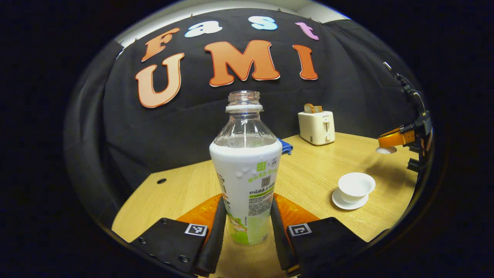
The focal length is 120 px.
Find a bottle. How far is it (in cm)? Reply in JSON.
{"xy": [246, 145], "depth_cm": 8.1}
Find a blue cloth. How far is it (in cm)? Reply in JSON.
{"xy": [287, 148], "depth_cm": 54.6}
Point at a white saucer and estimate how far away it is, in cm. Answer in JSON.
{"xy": [340, 203], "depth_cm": 17.2}
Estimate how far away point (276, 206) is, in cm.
10.7
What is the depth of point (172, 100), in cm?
46.9
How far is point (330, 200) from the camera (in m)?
0.216
